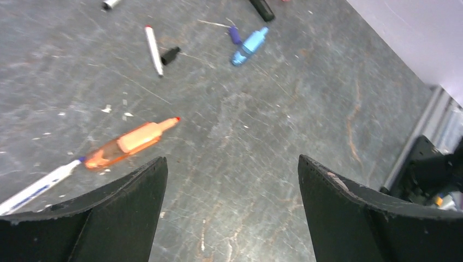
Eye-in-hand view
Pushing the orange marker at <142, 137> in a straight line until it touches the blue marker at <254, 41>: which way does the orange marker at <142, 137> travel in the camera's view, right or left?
Right.
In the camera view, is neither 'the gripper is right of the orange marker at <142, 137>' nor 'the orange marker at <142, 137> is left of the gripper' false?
Yes.
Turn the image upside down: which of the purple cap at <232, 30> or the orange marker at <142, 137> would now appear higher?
The orange marker.
